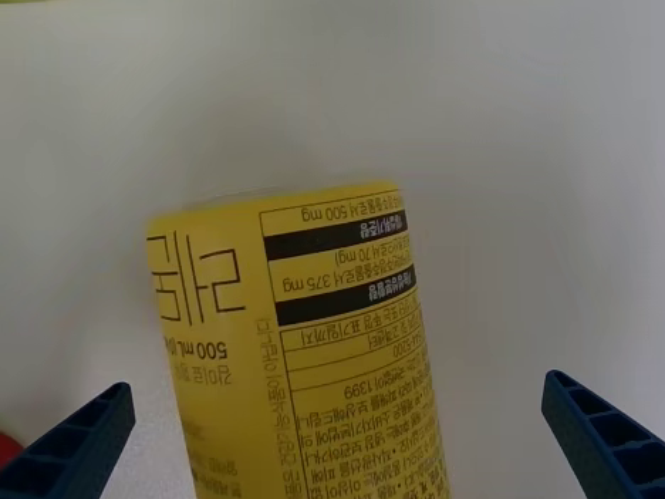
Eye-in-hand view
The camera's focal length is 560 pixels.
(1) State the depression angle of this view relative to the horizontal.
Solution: Approximately 85 degrees
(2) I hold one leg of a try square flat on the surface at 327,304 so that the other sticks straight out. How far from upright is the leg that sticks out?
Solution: Approximately 14 degrees
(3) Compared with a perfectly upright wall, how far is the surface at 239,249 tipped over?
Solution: Approximately 79 degrees
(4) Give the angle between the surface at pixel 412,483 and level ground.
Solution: Approximately 38 degrees
